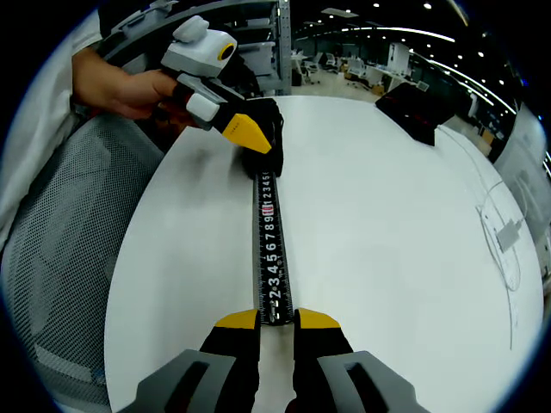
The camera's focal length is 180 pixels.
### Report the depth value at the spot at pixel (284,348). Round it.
0.11 meters

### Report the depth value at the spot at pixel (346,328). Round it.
0.12 meters

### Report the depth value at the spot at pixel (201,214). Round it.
0.20 meters

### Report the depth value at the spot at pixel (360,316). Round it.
0.12 meters

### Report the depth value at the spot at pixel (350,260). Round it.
0.15 meters

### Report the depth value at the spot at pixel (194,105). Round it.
0.15 meters

